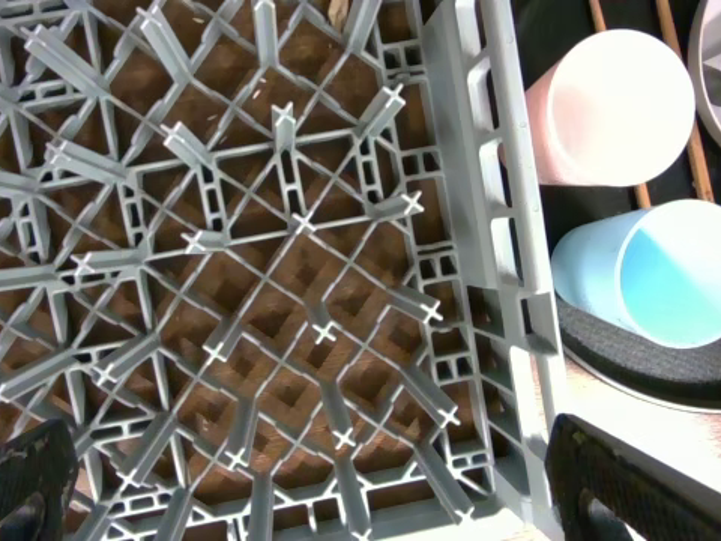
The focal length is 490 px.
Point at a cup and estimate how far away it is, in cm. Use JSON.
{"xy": [655, 265], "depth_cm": 29.4}
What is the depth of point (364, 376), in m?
0.326
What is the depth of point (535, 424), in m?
0.274
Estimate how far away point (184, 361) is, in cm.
31.3
